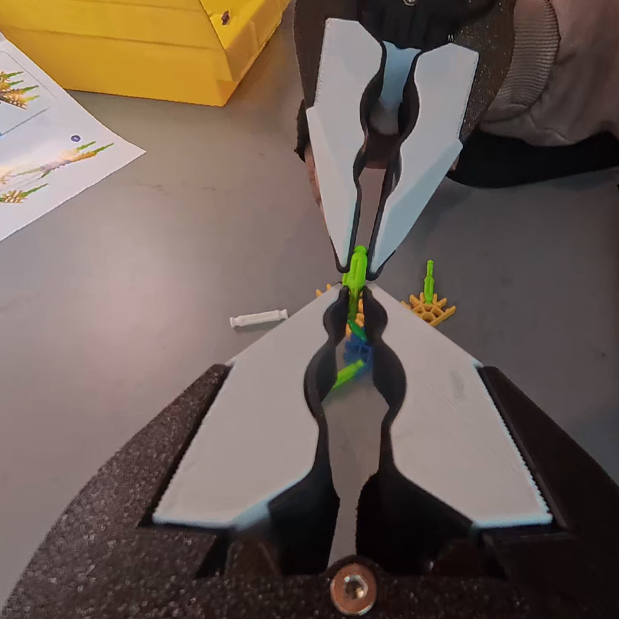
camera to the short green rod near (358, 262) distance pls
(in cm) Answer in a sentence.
The z-distance from the camera to the short green rod near (358, 262) is 15.0cm.
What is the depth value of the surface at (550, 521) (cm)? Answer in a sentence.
The surface at (550, 521) is at a depth of 5.8cm.
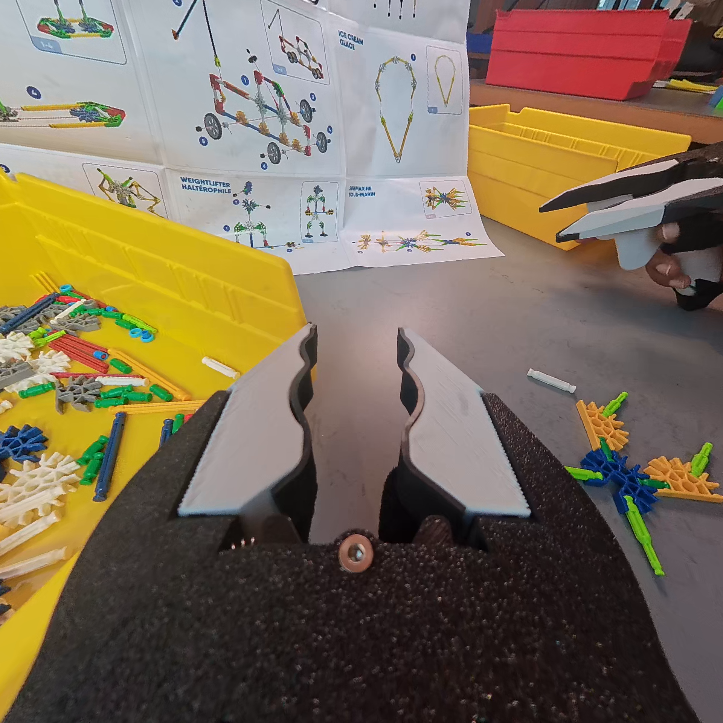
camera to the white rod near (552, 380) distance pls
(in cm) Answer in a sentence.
The z-distance from the camera to the white rod near (552, 380) is 23.2cm.
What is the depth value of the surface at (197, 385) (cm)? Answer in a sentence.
The surface at (197, 385) is at a depth of 22.0cm.
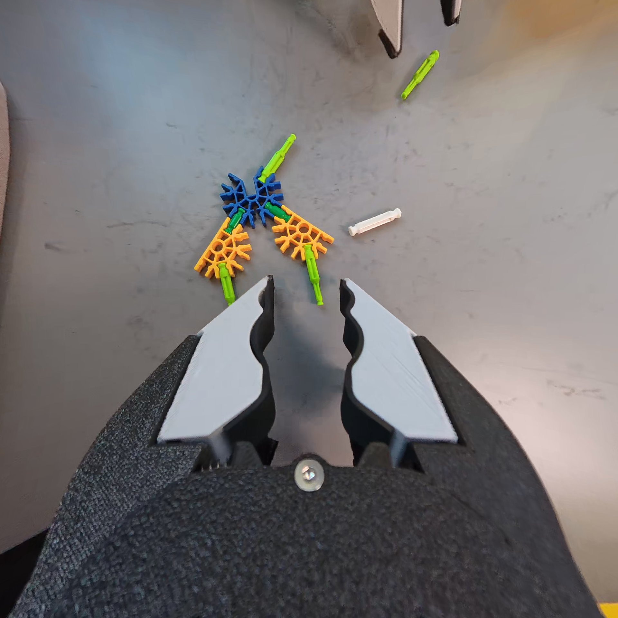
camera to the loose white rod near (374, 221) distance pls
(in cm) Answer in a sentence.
The z-distance from the camera to the loose white rod near (374, 221) is 15.9cm.
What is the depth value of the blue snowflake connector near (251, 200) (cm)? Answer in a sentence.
The blue snowflake connector near (251, 200) is at a depth of 15.6cm.
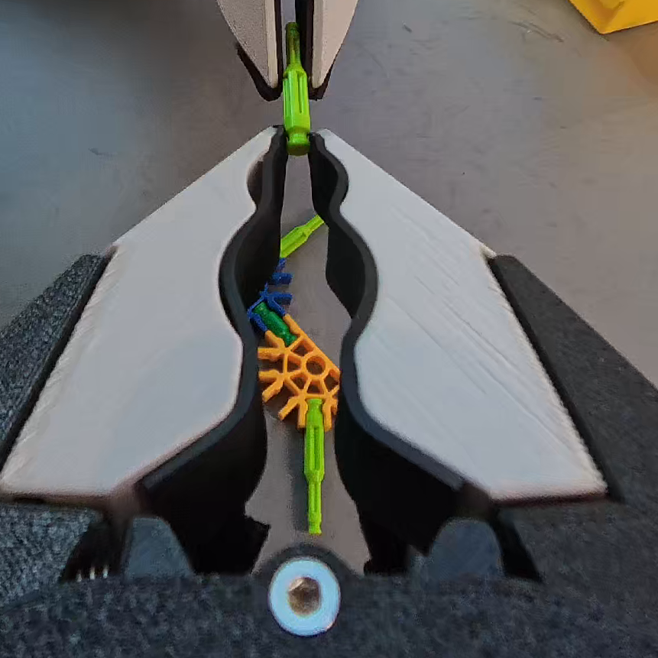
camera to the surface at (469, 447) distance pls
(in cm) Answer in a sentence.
The z-distance from the camera to the surface at (469, 447) is 7.3cm.
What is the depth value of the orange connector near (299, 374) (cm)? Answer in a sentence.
The orange connector near (299, 374) is at a depth of 20.2cm.
